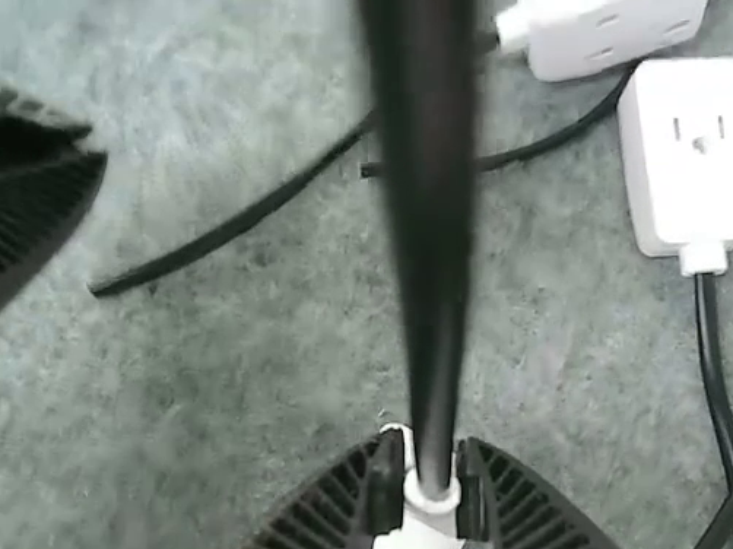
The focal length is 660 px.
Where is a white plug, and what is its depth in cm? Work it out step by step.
Location: (687, 123)
Endpoints: (679, 58), (702, 272)
Size in pixels = √((702 - 679)² + (272 - 58)²) = 215 px
Physical size ≈ 6.2 cm
Distance from the camera = focal length × physical size / size in pixels = 660 × 6.2 / 215 = 19.0 cm
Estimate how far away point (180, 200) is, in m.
0.199
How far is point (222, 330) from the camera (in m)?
0.190
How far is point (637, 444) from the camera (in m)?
0.191
